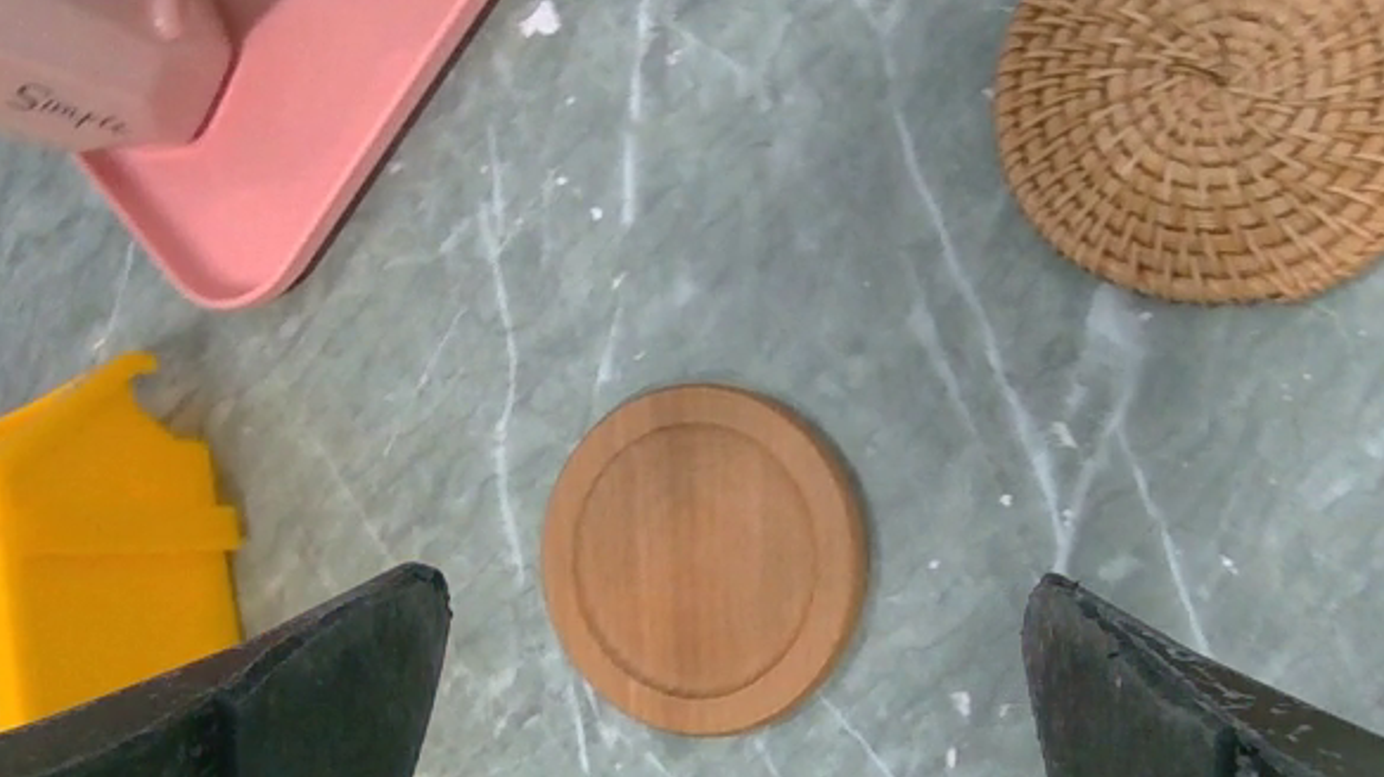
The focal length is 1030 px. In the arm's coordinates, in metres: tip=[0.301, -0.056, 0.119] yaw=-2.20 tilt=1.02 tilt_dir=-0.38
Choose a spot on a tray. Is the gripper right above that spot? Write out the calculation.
Tray: at (356, 3)
Where the gripper would land: (909, 576)
Gap right in the image ≈ -0.174 m
Gap up in the image ≈ 0.174 m
Image right, in the arm's axes = (cos(yaw), sin(yaw)) = (cos(-2.20), sin(-2.20)) = (-0.589, -0.808)
Image up, in the arm's axes = (-sin(yaw), cos(yaw)) = (0.808, -0.589)
Move = gap right · image right + gap up · image up = -0.174 · (-0.589, -0.808) + 0.174 · (0.808, -0.589) = (0.243, 0.038) m
New position = tip + move = (0.301, -0.056) + (0.243, 0.038) = (0.544, -0.018) m
Distance to move = √(0.243² + 0.038²) = 0.246 m
Lined up (within 0.02 m)? 0.246 ≥ 0.02, so no
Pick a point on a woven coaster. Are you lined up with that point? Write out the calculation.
Woven coaster: at (1242, 67)
Where the gripper would land: (909, 576)
Gap right in the image ≈ 0.077 m
Gap up in the image ≈ 0.110 m
Image right, in the arm's axes = (cos(yaw), sin(yaw)) = (cos(-2.20), sin(-2.20)) = (-0.589, -0.808)
Image up, in the arm's axes = (-sin(yaw), cos(yaw)) = (0.808, -0.589)
Move = gap right · image right + gap up · image up = 0.077 · (-0.589, -0.808) + 0.110 · (0.808, -0.589) = (0.044, -0.127) m
New position = tip + move = (0.301, -0.056) + (0.044, -0.127) = (0.345, -0.183) m
Distance to move = √(0.044² + (-0.127)²) = 0.134 m
Lined up (within 0.02 m)? 0.134 ≥ 0.02, so no
